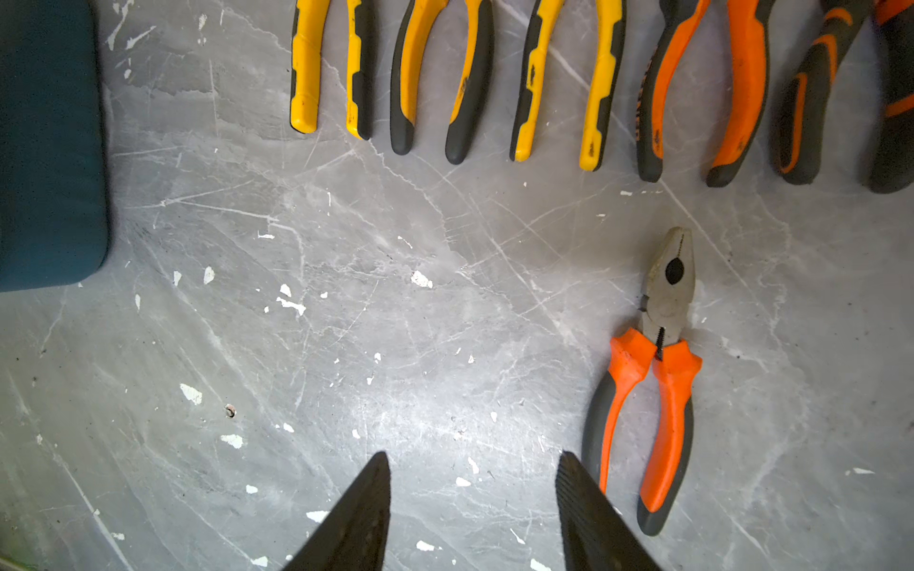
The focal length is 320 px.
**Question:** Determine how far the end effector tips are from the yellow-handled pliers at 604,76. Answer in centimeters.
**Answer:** roughly 18 cm

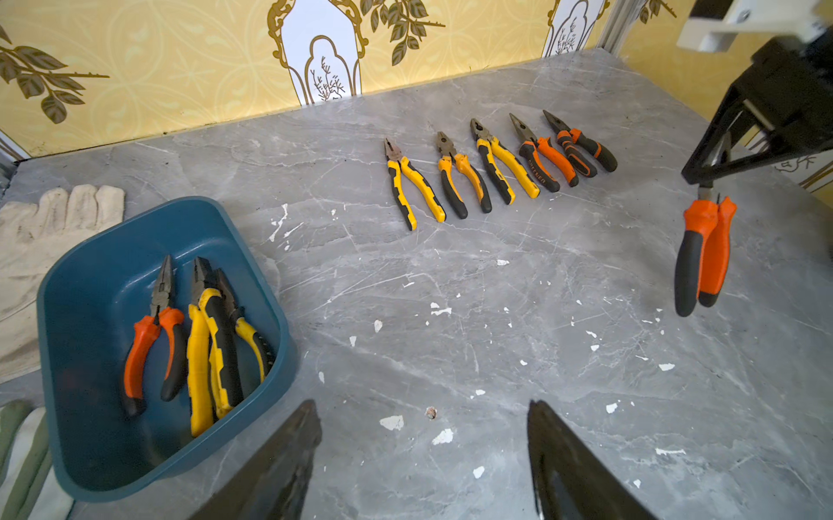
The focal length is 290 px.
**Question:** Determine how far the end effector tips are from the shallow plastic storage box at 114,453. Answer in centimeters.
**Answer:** roughly 29 cm

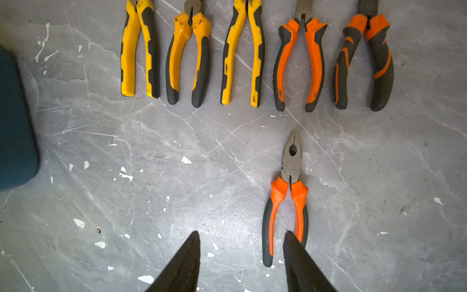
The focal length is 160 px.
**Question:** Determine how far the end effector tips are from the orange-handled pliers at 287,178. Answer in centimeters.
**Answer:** roughly 12 cm

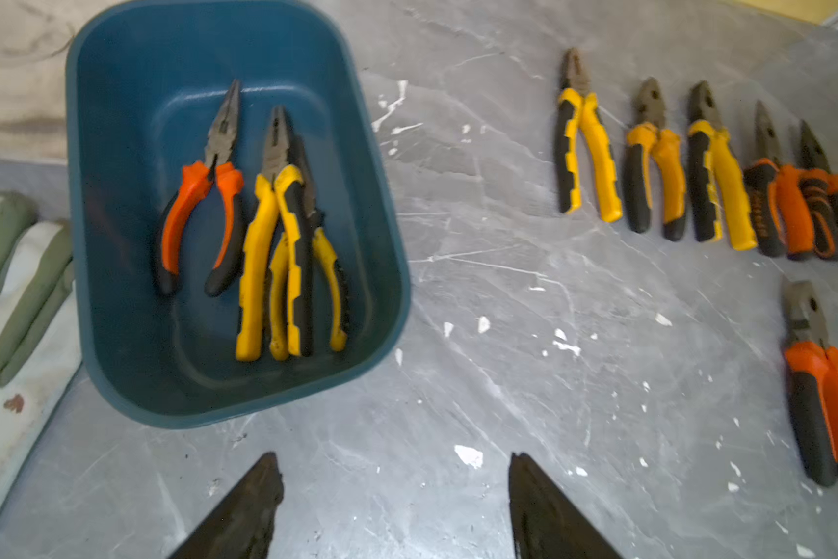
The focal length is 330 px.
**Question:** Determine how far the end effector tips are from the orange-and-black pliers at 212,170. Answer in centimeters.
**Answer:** roughly 23 cm

